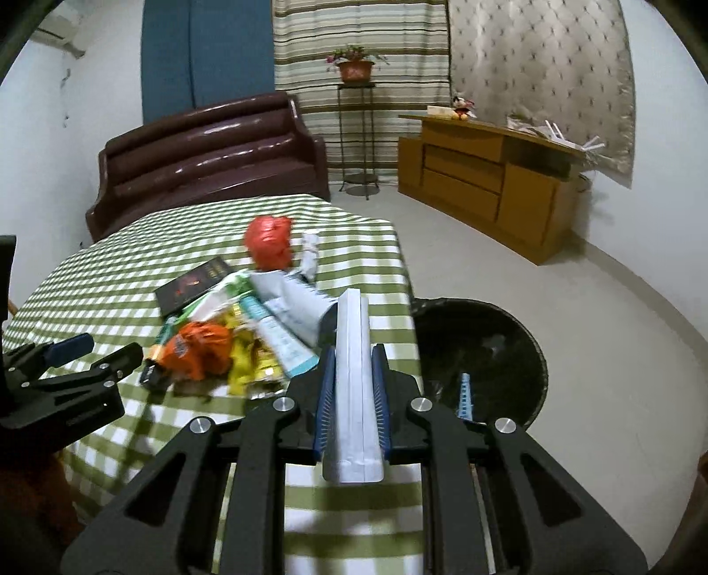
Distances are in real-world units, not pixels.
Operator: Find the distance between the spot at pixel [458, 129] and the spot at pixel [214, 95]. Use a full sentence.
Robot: The segment joining the spot at pixel [458, 129] and the spot at pixel [214, 95] has a length of 79.5 inches.
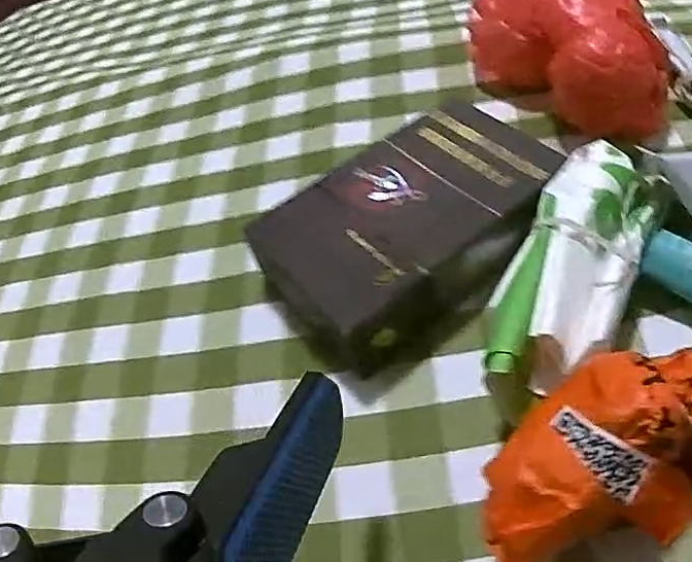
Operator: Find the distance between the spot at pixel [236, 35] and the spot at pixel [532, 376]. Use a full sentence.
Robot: The segment joining the spot at pixel [236, 35] and the spot at pixel [532, 376] has a length of 11.8 inches.
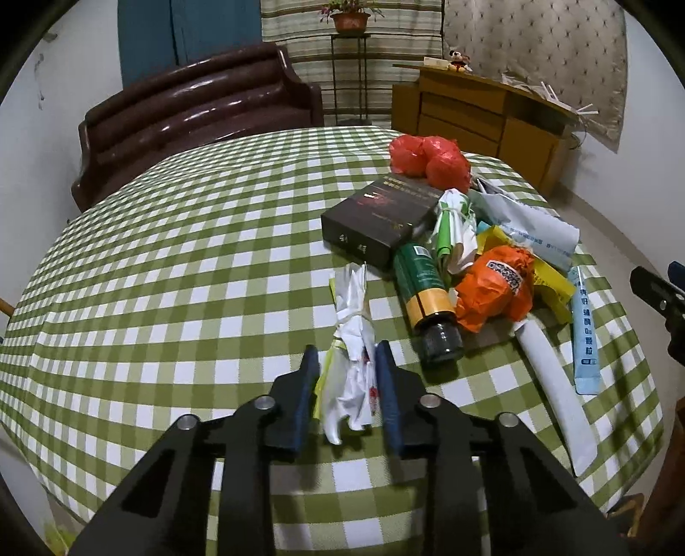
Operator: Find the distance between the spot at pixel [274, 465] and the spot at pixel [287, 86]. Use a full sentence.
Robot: The segment joining the spot at pixel [274, 465] and the spot at pixel [287, 86] has a length of 91.9 inches.
